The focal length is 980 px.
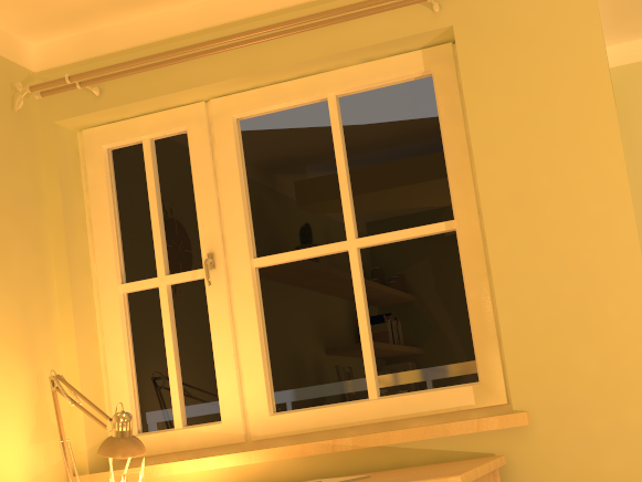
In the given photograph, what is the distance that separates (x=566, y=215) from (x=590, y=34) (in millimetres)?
571

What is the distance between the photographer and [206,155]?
11.7ft

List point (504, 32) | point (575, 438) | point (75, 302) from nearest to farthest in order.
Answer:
point (575, 438)
point (504, 32)
point (75, 302)

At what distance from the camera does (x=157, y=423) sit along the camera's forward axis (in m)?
3.53

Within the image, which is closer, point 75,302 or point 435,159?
point 435,159

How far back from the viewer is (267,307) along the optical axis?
11.3 ft

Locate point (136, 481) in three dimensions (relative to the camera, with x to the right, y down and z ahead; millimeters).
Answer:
(-592, 774, 3182)

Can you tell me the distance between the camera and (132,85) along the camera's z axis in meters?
3.57

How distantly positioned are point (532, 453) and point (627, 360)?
1.32 feet

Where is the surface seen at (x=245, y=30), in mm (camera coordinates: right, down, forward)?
(-254, -720, 3445)

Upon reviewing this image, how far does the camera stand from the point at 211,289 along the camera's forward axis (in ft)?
11.5

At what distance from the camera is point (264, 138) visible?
354 cm

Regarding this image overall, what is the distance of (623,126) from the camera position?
4333 mm

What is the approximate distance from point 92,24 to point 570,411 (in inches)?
84.2

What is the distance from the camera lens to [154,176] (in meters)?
3.65

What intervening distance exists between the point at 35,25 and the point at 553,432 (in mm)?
2249

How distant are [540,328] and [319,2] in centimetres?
133

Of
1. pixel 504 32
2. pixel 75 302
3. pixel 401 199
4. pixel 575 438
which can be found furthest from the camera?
pixel 75 302

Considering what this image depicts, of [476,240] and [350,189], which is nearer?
[476,240]

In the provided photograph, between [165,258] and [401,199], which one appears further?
[165,258]

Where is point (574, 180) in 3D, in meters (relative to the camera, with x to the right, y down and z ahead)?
(0.78, -0.19, 2.99)

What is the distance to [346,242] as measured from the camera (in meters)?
3.36

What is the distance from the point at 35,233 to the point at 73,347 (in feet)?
1.36
